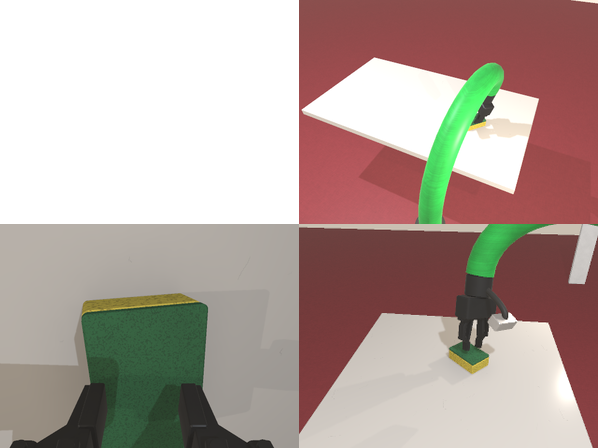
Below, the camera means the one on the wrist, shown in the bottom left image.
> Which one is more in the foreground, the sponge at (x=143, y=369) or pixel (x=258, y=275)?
It's the sponge at (x=143, y=369).
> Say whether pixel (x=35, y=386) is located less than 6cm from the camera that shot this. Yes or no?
No
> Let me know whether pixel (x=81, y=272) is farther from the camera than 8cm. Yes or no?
Yes
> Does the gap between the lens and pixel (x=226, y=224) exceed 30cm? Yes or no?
No
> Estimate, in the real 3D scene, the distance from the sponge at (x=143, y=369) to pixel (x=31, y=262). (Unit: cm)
roughly 7.5cm
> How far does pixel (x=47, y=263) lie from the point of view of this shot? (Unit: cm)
It's 11.1cm away.
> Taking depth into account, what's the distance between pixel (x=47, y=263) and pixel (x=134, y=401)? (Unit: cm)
roughly 8.1cm
